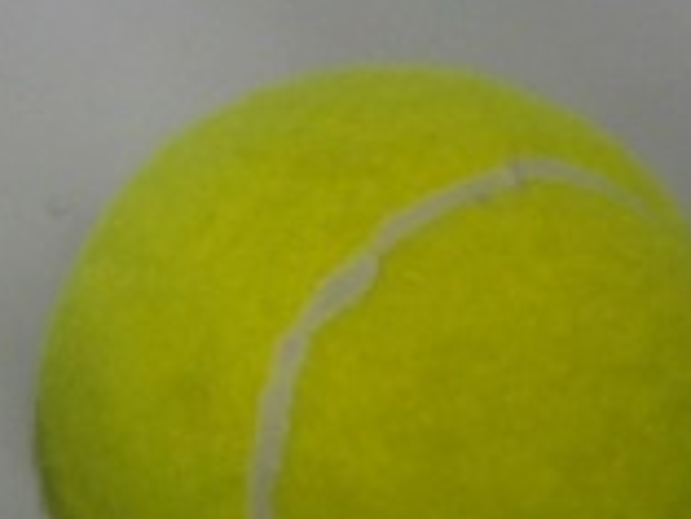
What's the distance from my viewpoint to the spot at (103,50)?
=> Approximately 13.9 centimetres.
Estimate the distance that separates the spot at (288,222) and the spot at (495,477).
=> Somewhere around 2.3 centimetres.
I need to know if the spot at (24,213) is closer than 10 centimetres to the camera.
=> no
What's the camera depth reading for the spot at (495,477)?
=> 6.6 centimetres, roughly.
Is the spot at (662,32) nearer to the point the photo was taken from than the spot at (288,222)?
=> no
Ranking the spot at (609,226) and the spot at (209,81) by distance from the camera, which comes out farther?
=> Looks like the spot at (209,81).
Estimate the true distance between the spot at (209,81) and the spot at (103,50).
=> Somewhere around 1.7 centimetres.
